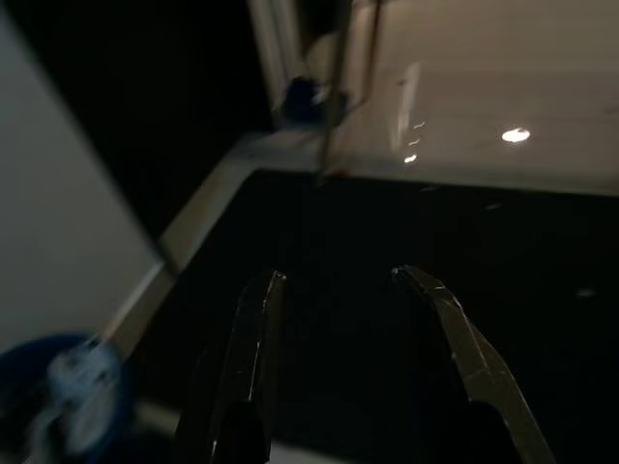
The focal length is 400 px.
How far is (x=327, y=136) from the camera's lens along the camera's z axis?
1231 mm

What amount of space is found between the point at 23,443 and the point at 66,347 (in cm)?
15.6

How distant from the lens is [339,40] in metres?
1.036

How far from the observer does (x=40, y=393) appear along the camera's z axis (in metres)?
0.686

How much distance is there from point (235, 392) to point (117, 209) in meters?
0.980

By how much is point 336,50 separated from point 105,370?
91.5 centimetres

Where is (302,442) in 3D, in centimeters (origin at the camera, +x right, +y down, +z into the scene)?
(-2.2, 43.7, 81.6)

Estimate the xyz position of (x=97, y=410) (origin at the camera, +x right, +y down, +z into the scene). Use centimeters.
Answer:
(-34.7, 29.1, 63.8)

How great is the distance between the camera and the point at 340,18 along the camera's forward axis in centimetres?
100.4

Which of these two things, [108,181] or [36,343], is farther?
[108,181]

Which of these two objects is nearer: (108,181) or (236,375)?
(236,375)

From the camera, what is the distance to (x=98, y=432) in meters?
0.619

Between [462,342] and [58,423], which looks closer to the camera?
[462,342]

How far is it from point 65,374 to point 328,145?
912 millimetres

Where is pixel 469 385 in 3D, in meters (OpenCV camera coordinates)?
(0.027, 0.027, 0.068)

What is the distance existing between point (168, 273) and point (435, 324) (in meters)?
1.133

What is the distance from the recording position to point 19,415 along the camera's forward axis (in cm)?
64.6

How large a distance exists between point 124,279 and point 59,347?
0.273 meters

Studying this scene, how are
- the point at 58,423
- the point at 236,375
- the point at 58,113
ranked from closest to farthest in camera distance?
1. the point at 236,375
2. the point at 58,423
3. the point at 58,113

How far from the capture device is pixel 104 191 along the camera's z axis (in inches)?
35.37

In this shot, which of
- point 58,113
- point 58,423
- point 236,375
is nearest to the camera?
point 236,375

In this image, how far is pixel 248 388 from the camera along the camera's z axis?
0.068m

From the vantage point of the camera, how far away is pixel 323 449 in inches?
31.65
